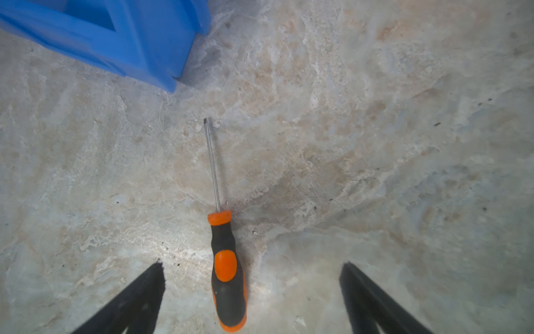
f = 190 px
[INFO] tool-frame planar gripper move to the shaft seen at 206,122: 1.6 inches left, 1.9 inches up
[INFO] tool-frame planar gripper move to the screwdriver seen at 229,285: 0.7 inches left, 1.6 inches down
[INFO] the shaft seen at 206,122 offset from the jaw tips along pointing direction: 3.7 inches
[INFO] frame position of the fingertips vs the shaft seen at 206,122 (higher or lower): lower
